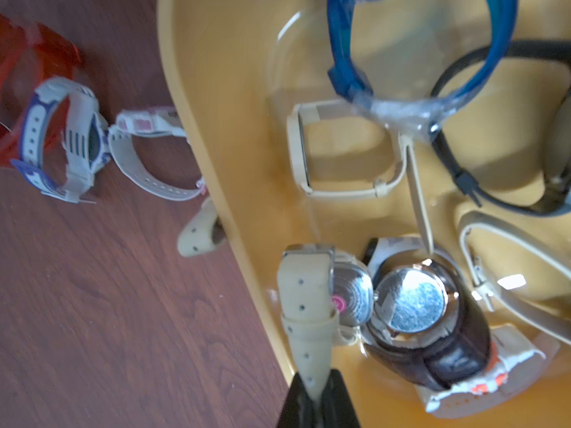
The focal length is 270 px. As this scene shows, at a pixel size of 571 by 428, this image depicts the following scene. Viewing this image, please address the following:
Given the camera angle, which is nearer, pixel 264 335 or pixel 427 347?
pixel 427 347

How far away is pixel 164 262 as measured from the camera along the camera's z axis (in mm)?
219

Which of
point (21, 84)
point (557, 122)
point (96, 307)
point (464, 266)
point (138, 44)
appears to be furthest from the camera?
point (96, 307)

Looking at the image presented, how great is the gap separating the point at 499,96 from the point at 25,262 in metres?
0.37

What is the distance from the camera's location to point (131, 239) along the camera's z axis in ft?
0.74

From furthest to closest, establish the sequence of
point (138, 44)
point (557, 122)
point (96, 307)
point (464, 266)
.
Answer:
point (96, 307) → point (138, 44) → point (464, 266) → point (557, 122)

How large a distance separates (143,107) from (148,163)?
34 millimetres

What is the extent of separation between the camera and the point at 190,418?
251 millimetres

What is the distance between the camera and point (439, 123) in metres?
0.12

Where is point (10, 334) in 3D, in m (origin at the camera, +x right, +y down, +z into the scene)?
(-0.270, 0.113, 0.305)

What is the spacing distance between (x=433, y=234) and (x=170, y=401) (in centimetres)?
26.1

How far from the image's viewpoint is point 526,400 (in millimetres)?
133

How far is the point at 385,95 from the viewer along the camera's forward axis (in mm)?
137

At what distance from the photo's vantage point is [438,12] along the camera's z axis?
4.79 inches

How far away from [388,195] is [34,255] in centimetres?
30.0

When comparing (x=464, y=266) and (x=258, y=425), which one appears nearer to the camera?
(x=464, y=266)

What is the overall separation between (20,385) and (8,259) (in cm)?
14.6

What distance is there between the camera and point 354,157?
0.497 feet

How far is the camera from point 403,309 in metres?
0.13

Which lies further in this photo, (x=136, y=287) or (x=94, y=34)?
(x=136, y=287)

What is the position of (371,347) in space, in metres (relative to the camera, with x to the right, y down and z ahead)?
(0.047, 0.067, 0.139)

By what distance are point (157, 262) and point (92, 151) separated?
8.2 cm

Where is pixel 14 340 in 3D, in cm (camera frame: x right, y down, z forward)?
(-26.7, 11.8, 30.5)
